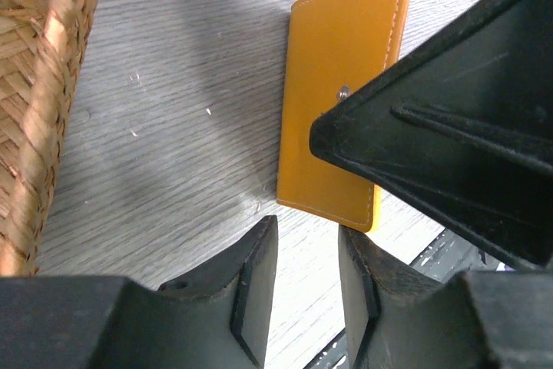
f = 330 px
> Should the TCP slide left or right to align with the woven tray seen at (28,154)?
left
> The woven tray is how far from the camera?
7.1 centimetres
